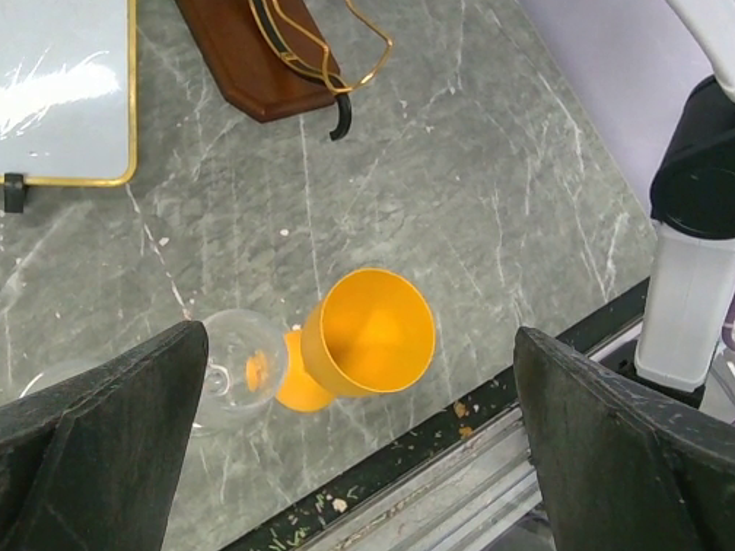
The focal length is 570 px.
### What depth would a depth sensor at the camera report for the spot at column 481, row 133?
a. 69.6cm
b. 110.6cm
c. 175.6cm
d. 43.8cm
a. 69.6cm

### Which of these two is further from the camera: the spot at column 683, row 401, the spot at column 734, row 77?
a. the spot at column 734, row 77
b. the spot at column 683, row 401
b. the spot at column 683, row 401

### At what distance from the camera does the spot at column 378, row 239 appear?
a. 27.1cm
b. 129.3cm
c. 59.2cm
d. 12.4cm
c. 59.2cm

